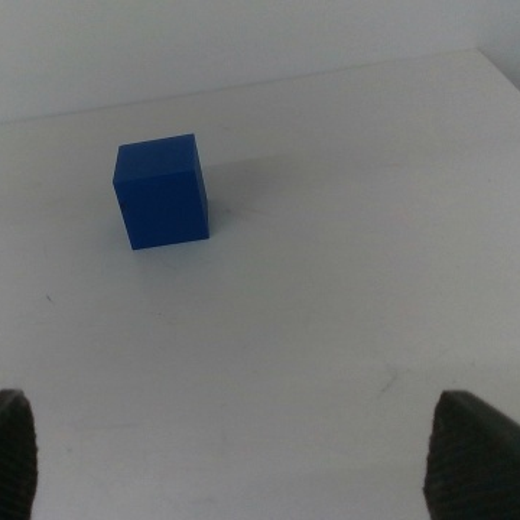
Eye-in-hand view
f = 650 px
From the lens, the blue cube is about 398 millimeters away.
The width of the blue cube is 54 millimeters.
